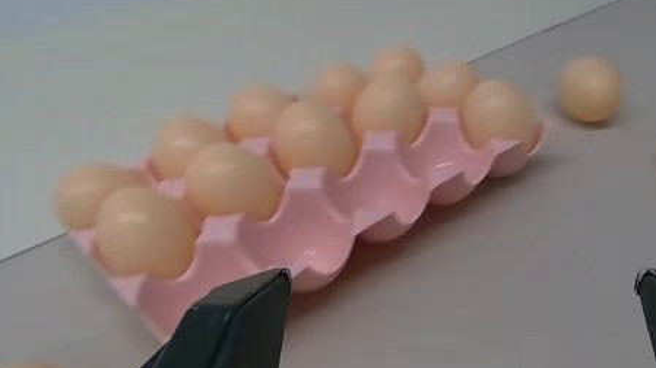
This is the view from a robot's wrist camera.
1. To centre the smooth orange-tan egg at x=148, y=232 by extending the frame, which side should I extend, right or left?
left
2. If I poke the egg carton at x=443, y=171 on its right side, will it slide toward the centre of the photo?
yes
